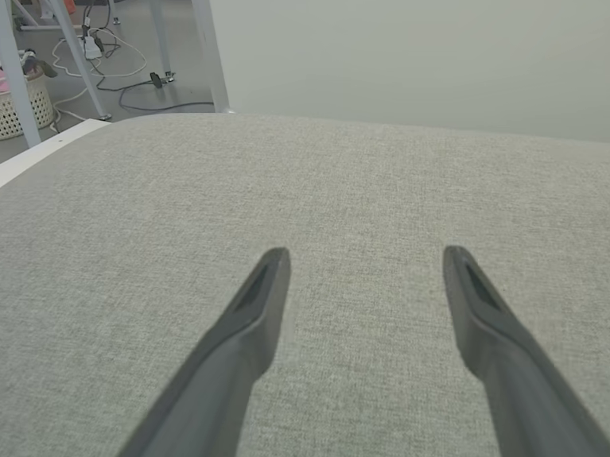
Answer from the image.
the depth at the spot at pixel 411,140? Tell me briefly.
Depth: 33.3 cm.
Compute the depth of the spot at pixel 51,322 in camera coordinates. Tell me briefly.
Estimated at 20.3 cm.
Ranking the spot at pixel 132,257 and the spot at pixel 170,98 by distance from the camera, which comes out farther? Tell me briefly.
The spot at pixel 170,98, by depth.
Depth estimate for the spot at pixel 266,65, please. Tell me briefly.
Roughly 60.7 cm.
How far off is the spot at pixel 68,411 from whoever took this picture? Tell me briefly.
Around 16.7 cm.
Need depth of the spot at pixel 261,403 from the camera. Tell me briefly.
Approximately 15.9 cm.
What is the direct line distance between the spot at pixel 51,322 and the spot at pixel 68,411? Tell me briefly.
About 5.4 cm apart.
Report the point-to-point distance between the spot at pixel 132,257 and the spot at pixel 261,403. Tell me briefly.
Roughly 12.3 cm.
